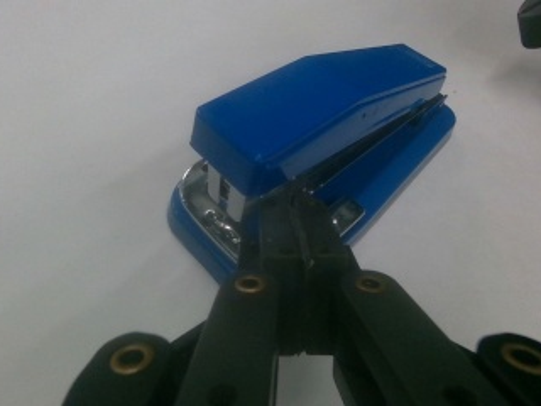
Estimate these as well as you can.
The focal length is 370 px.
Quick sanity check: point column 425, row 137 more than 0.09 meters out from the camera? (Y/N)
Y

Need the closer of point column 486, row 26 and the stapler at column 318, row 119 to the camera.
the stapler at column 318, row 119

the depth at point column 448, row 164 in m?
0.17 meters

